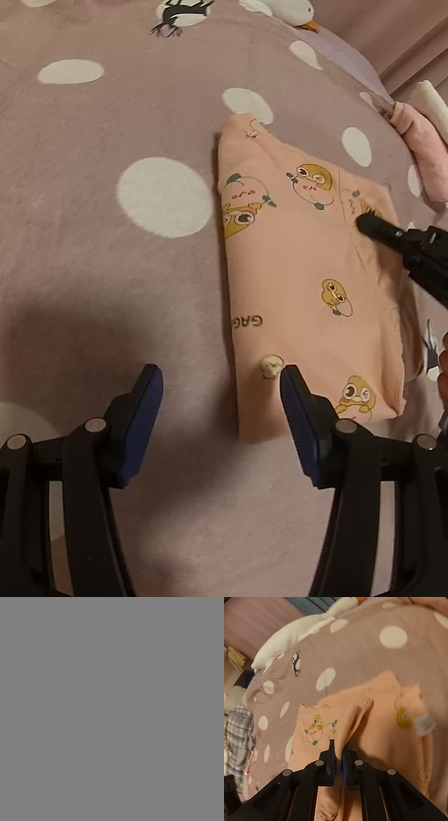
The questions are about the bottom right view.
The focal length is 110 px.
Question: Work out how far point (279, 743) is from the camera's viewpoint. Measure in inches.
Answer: 10.8 in

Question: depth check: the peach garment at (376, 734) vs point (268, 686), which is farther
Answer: point (268, 686)

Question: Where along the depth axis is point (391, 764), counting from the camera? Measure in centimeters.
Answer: 7.8 cm

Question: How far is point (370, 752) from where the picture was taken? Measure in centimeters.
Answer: 9.9 cm

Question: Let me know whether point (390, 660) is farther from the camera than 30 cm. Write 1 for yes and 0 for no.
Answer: 0

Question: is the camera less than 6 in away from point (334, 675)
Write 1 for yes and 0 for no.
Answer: 0

